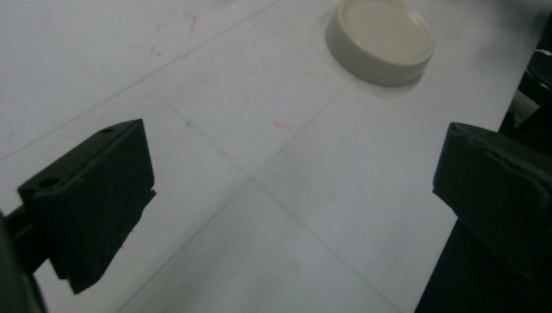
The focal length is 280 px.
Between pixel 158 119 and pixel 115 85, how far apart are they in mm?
35

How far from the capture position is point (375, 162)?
180 mm

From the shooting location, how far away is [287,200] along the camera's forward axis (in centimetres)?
15.6

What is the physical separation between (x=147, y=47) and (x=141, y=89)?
0.035 metres

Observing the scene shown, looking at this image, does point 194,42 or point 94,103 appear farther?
point 194,42

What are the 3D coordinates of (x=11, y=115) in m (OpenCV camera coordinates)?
(-0.139, -0.022, 0.147)

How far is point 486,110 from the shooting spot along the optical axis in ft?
0.740

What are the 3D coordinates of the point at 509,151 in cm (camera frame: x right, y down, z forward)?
(5.3, -0.1, 6.4)

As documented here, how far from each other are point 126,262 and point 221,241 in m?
0.043

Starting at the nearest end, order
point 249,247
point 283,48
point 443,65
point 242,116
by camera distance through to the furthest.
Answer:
point 249,247
point 242,116
point 283,48
point 443,65

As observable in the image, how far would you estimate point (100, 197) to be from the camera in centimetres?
6.4

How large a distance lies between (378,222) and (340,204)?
0.078ft

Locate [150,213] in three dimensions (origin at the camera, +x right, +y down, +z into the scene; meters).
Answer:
(-0.062, 0.028, 0.138)

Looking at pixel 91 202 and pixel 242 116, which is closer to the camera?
pixel 91 202

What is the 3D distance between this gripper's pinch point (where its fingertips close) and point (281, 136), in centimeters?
6.7

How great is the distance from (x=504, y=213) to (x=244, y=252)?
10.7cm

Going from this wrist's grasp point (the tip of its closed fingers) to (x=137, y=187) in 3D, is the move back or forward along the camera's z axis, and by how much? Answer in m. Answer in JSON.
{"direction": "back", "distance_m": 0.030}

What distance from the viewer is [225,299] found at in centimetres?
12.8

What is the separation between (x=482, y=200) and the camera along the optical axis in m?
0.067

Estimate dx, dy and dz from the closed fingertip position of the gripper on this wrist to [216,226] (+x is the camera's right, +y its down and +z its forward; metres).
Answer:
(-0.035, 0.040, 0.034)

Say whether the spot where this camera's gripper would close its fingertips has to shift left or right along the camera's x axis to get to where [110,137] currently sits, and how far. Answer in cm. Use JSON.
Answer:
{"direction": "left", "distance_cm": 4.7}

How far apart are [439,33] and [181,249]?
284mm

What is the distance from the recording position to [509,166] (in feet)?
0.202

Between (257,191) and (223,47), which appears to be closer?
(257,191)

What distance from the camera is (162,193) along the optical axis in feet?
0.473

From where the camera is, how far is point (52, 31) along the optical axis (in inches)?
6.89

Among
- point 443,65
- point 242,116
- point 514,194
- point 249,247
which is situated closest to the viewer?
point 514,194
